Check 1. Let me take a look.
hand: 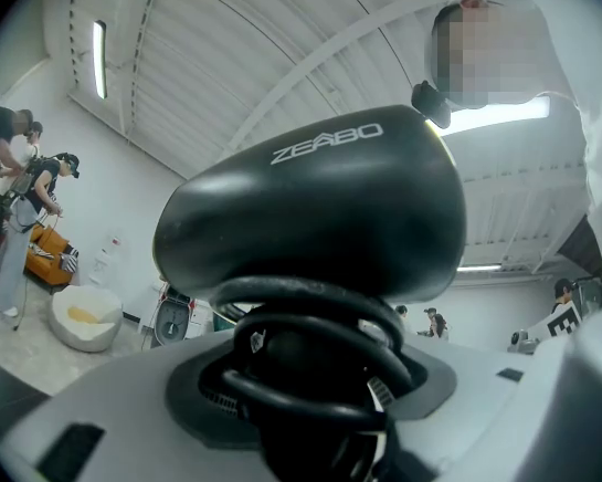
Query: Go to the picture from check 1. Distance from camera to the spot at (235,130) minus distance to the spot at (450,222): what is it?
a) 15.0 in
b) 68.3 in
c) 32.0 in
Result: b
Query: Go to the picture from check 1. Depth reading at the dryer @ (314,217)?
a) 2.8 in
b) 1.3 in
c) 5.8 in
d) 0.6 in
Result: a
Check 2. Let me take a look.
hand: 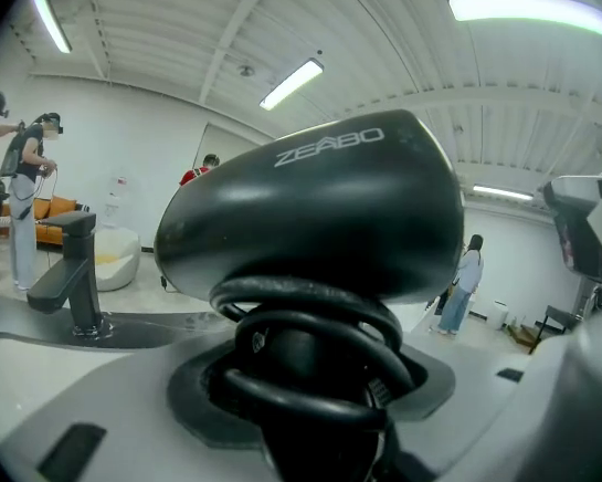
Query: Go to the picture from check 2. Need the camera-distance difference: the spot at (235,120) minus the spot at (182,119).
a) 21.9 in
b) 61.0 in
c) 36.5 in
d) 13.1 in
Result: a
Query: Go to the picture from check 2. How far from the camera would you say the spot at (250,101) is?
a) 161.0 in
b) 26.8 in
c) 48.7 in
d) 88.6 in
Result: d
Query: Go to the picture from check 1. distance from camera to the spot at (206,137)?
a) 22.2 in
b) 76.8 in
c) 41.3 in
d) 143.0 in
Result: b
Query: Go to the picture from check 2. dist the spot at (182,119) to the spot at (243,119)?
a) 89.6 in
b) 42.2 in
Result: b
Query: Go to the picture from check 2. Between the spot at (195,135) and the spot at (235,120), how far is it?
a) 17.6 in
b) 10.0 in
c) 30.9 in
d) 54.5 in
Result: c
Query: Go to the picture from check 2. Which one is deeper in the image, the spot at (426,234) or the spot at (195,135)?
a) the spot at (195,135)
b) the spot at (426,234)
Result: a
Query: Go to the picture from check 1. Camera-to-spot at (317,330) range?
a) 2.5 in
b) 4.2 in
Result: a
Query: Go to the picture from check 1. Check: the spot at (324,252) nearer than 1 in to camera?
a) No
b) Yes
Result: a
